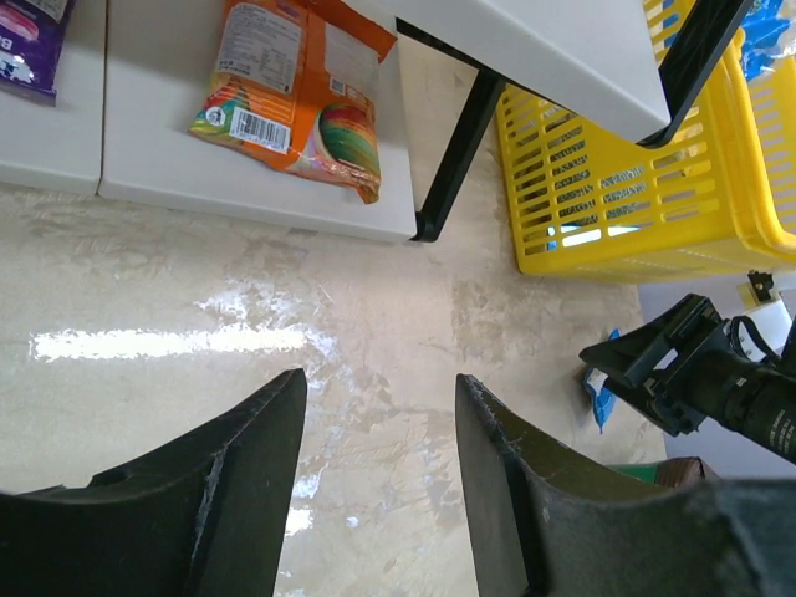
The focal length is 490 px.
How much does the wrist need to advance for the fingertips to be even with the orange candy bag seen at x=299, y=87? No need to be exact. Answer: Approximately 9 inches
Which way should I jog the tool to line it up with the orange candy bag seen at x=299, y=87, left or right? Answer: Left
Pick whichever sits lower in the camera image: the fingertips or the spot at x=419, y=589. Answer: The spot at x=419, y=589
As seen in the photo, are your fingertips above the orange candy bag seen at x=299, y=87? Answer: No
